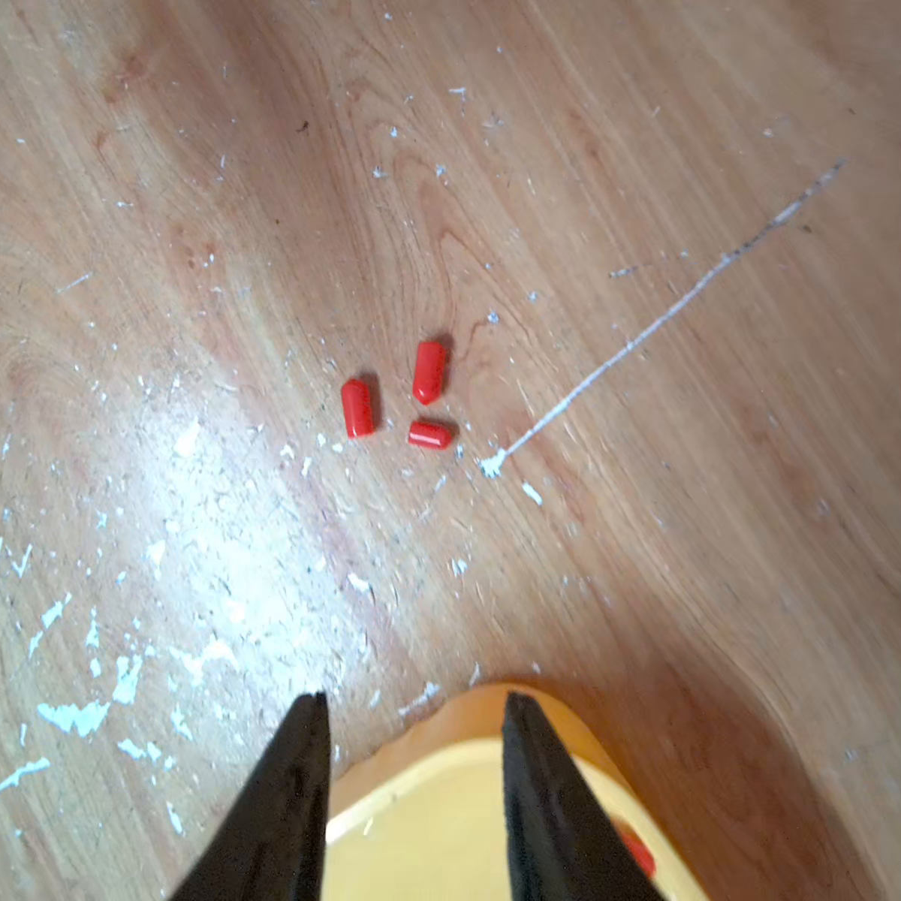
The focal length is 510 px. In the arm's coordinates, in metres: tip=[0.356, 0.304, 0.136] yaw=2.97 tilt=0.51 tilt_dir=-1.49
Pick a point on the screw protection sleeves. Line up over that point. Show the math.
Screw protection sleeves: at (429, 373)
Where the gripper would land: (472, 581)
Error right in the image: about -0.018 m
Error up in the image: about 0.082 m
Image right, in the arm's axes = (cos(yaw), sin(yaw)) = (cos(2.97), sin(2.97)) = (-0.985, 0.171)
Image up, in the arm's axes = (-sin(yaw), cos(yaw)) = (-0.171, -0.985)
Move = error right * image right + error up * image up = -0.018 * (-0.985, 0.171) + 0.082 * (-0.171, -0.985) = (0.004, -0.084) m
New position = tip + move = (0.356, 0.304) + (0.004, -0.084) = (0.360, 0.220) m
Distance to move = sqrt(0.004^2 + (-0.084)^2) = 0.084 m
Lined up before moving (within 0.02 m)? 0.084 >= 0.02, so no
